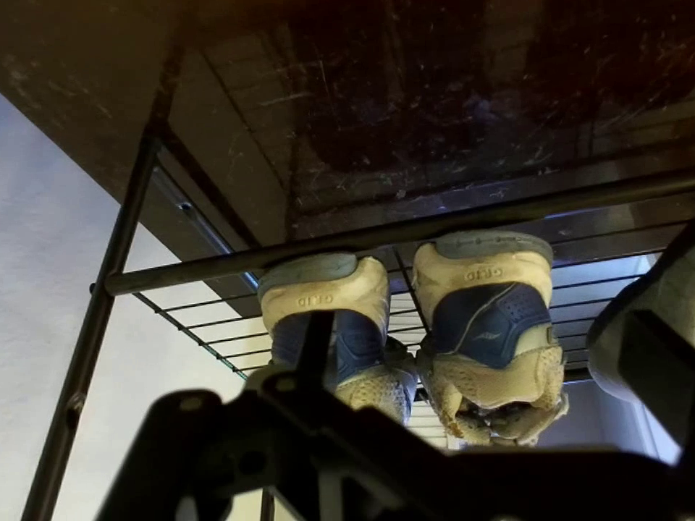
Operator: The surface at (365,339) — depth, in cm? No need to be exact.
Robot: 31 cm
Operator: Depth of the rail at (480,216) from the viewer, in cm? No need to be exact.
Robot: 30 cm
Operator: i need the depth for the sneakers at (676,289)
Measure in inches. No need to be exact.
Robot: 12 in
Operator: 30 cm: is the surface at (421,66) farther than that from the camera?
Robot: Yep
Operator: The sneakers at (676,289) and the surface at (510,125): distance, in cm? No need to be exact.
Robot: 19 cm
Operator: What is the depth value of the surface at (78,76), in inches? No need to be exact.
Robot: 16 in
